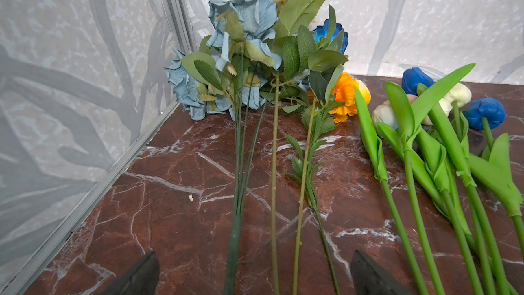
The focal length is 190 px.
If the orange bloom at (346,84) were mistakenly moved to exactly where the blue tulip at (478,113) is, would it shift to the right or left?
Right

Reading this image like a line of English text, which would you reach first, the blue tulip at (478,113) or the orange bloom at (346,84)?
The orange bloom

